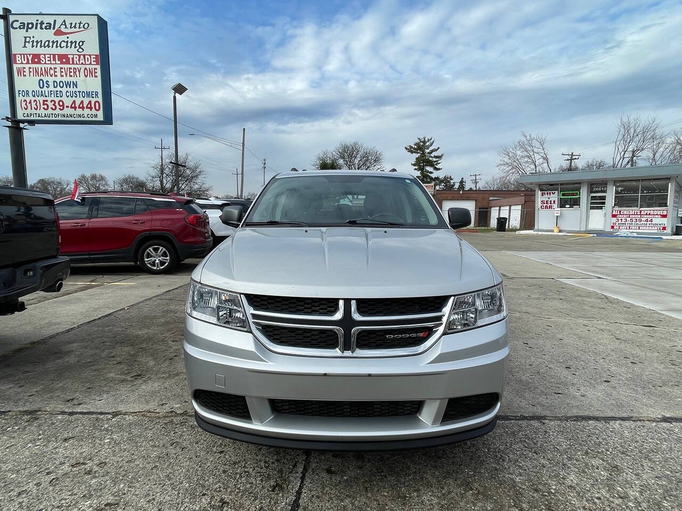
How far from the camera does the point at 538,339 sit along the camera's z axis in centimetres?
452

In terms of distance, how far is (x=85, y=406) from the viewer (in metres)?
2.90

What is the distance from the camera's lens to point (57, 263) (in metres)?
3.92

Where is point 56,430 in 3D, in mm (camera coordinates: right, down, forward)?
(-1779, 1093, 2596)

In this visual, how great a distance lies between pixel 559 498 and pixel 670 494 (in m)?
0.56

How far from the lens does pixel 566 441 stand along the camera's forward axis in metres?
2.52

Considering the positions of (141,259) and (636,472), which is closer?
(636,472)

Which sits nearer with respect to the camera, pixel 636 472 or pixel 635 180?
pixel 636 472

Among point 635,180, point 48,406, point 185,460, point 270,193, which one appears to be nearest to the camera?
point 185,460

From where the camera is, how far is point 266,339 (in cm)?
196

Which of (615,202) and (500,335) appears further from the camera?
(615,202)

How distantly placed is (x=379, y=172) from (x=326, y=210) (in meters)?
0.92

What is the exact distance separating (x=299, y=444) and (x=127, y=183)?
6541 centimetres

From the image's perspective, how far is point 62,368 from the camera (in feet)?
11.9

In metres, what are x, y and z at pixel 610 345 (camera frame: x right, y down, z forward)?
(2.83, 0.94, 4.37)

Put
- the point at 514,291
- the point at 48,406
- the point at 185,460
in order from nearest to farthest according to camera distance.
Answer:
1. the point at 185,460
2. the point at 48,406
3. the point at 514,291

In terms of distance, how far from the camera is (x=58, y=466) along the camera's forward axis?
88.0 inches

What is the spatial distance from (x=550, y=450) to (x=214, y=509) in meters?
1.88

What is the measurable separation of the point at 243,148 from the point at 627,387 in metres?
41.9

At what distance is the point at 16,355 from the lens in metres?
3.94

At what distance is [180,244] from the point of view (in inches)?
342

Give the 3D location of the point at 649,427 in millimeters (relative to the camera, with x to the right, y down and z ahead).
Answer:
(2004, 1115, 2697)

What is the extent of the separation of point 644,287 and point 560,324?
391 centimetres
